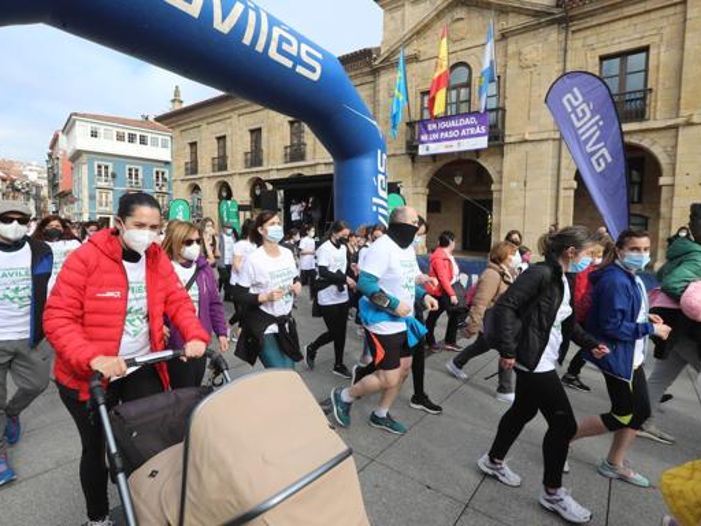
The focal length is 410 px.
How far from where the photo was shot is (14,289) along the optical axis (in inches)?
109

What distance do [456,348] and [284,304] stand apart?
3561 mm

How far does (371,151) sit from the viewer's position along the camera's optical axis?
697 centimetres

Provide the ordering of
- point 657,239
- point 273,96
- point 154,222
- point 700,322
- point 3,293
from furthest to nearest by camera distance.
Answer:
point 657,239 → point 273,96 → point 700,322 → point 3,293 → point 154,222

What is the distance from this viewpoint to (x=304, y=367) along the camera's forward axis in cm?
506

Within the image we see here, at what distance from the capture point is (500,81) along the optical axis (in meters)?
15.6

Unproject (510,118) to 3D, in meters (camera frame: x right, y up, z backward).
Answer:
(5.97, 5.42, -15.29)

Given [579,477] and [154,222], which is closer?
[154,222]

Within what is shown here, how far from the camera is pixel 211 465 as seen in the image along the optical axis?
1.21 metres

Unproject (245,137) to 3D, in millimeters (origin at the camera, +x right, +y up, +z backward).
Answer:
(-6267, 7484, -24105)

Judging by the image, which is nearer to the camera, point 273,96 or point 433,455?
point 433,455

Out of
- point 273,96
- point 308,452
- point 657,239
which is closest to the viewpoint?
point 308,452

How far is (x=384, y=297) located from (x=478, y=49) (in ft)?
52.9

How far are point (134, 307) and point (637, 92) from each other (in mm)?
16469

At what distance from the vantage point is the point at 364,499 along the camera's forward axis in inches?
104

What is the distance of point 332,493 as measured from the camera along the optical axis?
1257 millimetres

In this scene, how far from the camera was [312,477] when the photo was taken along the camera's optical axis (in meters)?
1.20

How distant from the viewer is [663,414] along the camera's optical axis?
4040 mm

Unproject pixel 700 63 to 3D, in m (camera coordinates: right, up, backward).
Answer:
(10.42, 5.94, -12.25)

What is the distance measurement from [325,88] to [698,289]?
4.67 m

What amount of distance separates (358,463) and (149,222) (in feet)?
7.32

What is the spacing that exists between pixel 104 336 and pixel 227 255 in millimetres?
6840

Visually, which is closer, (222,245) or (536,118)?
(222,245)
